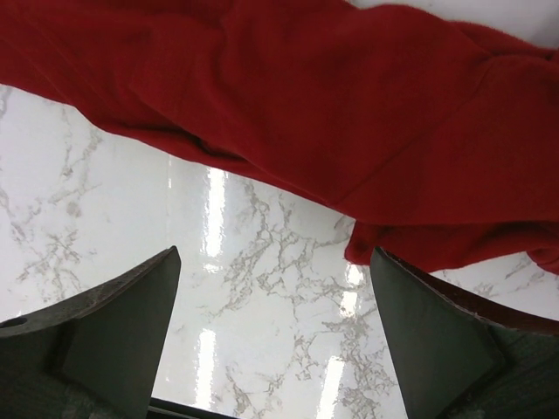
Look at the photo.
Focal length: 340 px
Work out how far left or right the red cloth at [408, 120] is from the claw.
Right by 7 cm.
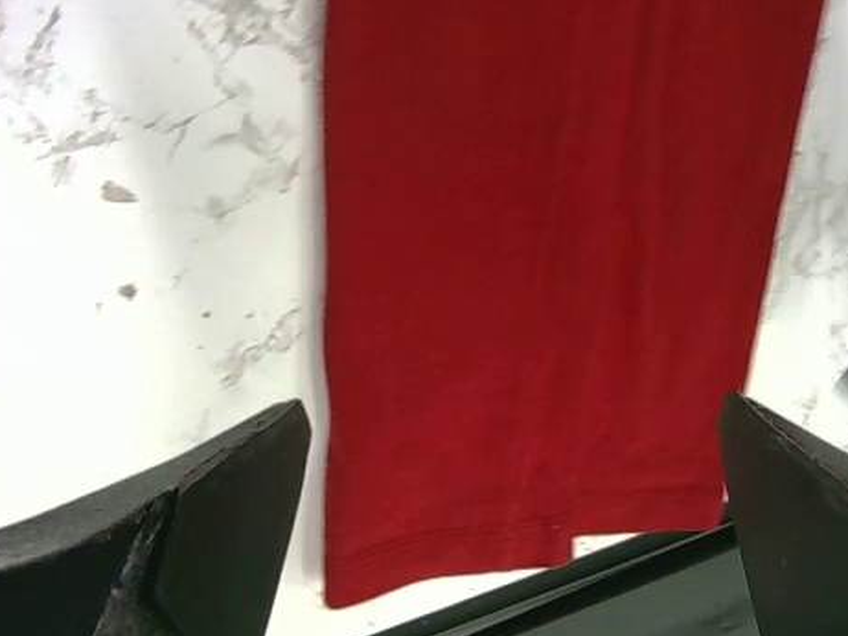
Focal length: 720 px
Work out how far left or right the red cloth at [567, 61] is from the claw.
Right by 2 cm.
